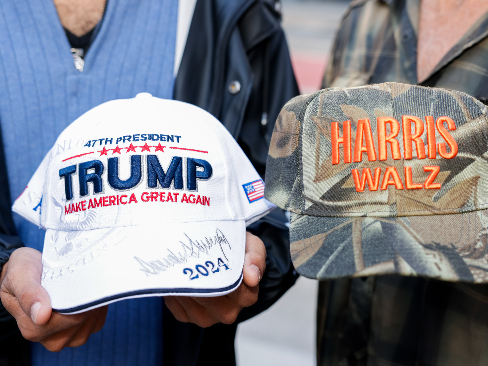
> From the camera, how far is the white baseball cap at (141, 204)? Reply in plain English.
Measured from the camera, the white baseball cap at (141, 204) is 44.8 centimetres away.
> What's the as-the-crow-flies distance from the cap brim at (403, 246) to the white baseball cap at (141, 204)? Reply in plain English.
Measured point to point, the cap brim at (403, 246) and the white baseball cap at (141, 204) are 22.0 centimetres apart.
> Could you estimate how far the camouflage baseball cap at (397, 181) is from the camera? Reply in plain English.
The camouflage baseball cap at (397, 181) is at a depth of 45.3 centimetres.
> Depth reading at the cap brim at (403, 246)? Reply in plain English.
The cap brim at (403, 246) appears at a camera distance of 43.6 centimetres.
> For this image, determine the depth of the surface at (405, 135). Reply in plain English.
The picture puts the surface at (405, 135) at a depth of 45.3 centimetres.
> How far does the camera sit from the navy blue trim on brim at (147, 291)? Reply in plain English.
Relative to the camera, the navy blue trim on brim at (147, 291) sits at a depth of 41.3 centimetres.
